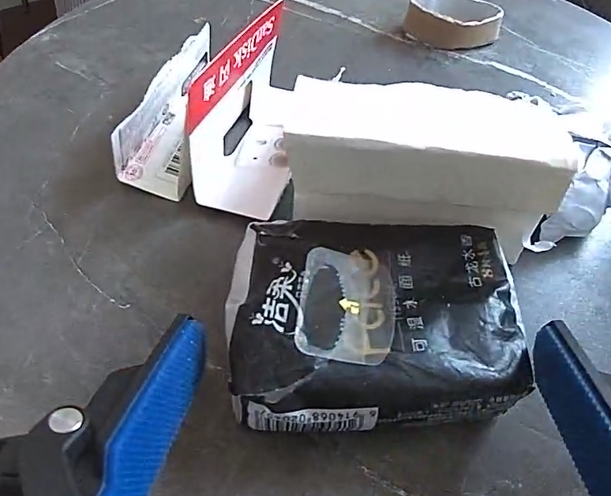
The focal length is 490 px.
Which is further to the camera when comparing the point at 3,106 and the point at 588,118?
the point at 588,118

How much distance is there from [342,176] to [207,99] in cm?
5.2

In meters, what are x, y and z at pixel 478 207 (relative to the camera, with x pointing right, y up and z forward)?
(0.046, 0.010, 0.124)

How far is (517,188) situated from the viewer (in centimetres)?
11.5

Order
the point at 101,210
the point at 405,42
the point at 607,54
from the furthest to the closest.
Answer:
the point at 607,54, the point at 405,42, the point at 101,210

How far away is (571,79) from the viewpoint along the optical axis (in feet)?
0.77

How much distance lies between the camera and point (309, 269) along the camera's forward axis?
122 millimetres

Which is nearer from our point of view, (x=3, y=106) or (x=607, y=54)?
(x=3, y=106)

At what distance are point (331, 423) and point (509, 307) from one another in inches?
2.13

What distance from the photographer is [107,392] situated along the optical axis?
0.09 metres

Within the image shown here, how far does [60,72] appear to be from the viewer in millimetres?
207

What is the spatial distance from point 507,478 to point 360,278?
69 mm

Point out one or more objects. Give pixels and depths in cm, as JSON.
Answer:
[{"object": "counter", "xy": [0, 271], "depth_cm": 14.2}]

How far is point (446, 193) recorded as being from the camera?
12.1 cm

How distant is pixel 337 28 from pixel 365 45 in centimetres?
2.1

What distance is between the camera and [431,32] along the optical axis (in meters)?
0.23

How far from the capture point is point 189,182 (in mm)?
168

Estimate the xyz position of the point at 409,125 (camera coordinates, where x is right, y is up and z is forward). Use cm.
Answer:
(2.5, 3.0, 11.3)
